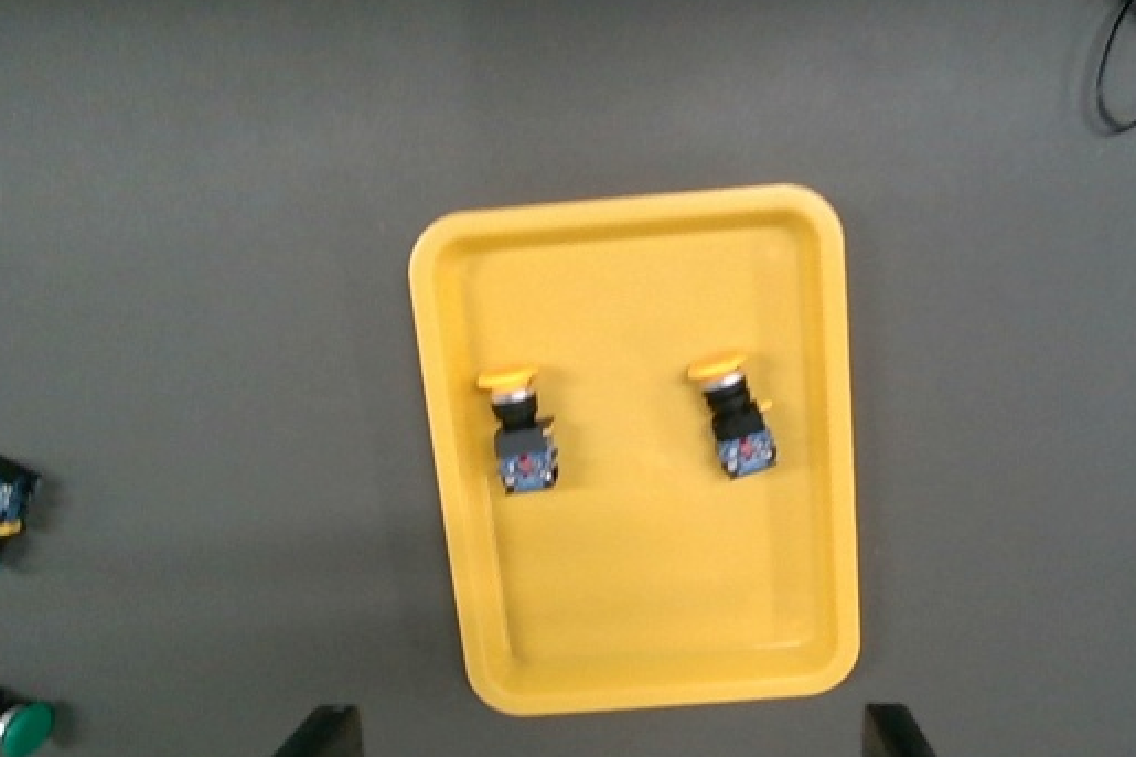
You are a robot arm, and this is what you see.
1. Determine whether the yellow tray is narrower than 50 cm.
yes
